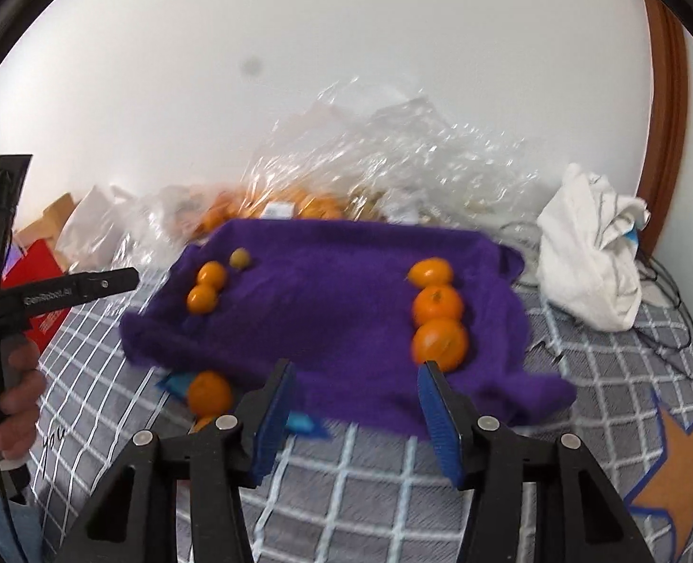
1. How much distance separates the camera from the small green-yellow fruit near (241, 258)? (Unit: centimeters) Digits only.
33.4
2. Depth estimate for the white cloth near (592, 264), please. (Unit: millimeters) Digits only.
198
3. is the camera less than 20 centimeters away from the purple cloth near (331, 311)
No
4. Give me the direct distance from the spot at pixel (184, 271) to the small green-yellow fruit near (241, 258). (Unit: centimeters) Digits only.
7.1
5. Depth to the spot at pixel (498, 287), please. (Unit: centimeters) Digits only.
22.8
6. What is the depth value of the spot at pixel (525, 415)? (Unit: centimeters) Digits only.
14.8
